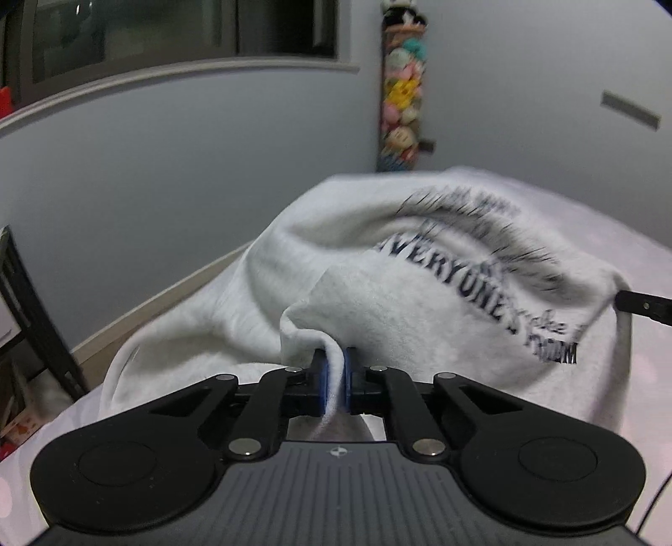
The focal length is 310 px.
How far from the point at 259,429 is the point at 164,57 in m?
1.361

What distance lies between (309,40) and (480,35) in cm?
110.9

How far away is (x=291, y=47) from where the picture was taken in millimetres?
1381

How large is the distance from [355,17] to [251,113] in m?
1.063

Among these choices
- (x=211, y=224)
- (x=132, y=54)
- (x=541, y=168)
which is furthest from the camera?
(x=541, y=168)

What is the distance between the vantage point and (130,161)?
2.797ft

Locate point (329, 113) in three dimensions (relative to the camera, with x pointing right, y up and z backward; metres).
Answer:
(-0.060, 0.977, -1.629)

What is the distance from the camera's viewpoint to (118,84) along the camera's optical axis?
685mm

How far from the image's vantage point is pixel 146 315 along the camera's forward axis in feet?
3.531

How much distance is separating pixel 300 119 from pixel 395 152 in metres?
0.845

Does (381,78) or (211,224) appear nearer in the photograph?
(211,224)

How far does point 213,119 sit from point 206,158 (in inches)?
6.64

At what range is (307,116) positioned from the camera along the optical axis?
150.7 centimetres

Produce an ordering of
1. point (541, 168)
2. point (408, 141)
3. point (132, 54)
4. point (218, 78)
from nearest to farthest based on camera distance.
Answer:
1. point (132, 54)
2. point (218, 78)
3. point (541, 168)
4. point (408, 141)

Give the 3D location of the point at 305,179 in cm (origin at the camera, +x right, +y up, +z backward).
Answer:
(-18.8, 56.6, -166.7)

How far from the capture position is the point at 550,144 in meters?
1.500

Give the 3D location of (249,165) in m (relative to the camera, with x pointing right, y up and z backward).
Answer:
(-0.413, 0.534, -1.323)

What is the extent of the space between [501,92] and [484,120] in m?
0.240

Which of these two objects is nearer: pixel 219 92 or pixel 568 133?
pixel 219 92

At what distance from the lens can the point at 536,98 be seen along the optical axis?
55.68 inches

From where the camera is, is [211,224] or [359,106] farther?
[359,106]

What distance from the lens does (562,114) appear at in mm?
1359

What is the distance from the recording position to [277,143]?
1.416 meters
